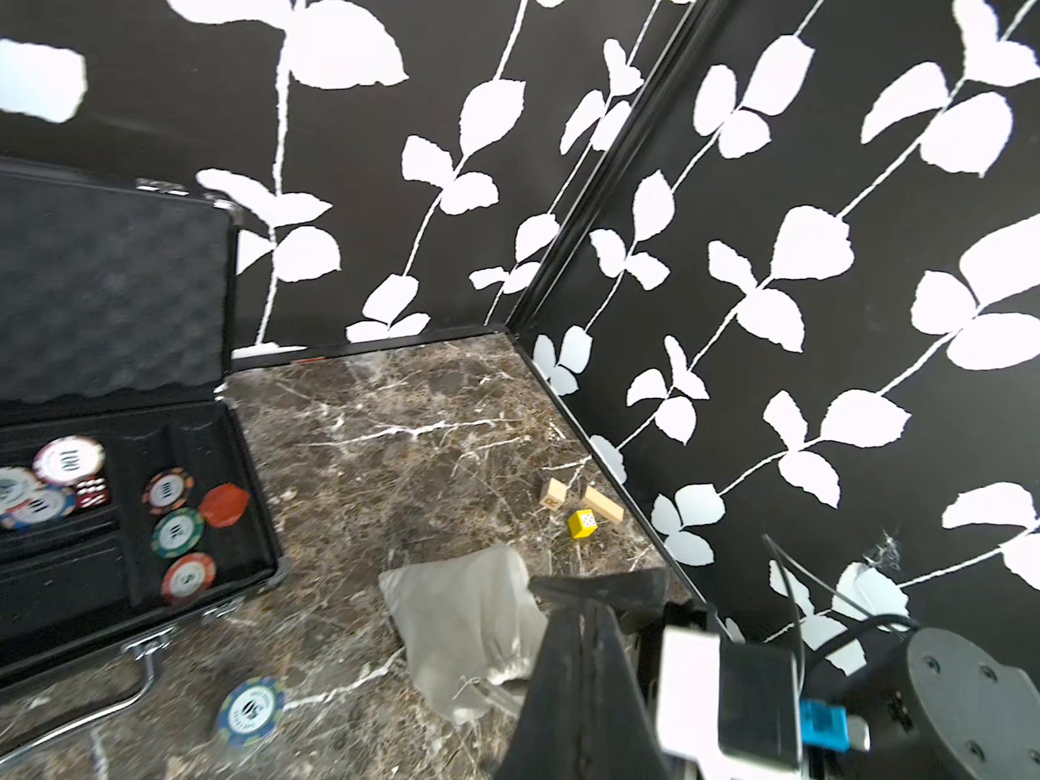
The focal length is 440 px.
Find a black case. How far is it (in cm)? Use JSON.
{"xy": [101, 277], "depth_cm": 35.5}
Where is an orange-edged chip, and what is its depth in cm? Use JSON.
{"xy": [227, 499], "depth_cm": 43.7}
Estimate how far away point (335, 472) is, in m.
0.530
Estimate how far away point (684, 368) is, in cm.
75.6
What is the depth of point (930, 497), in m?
0.574
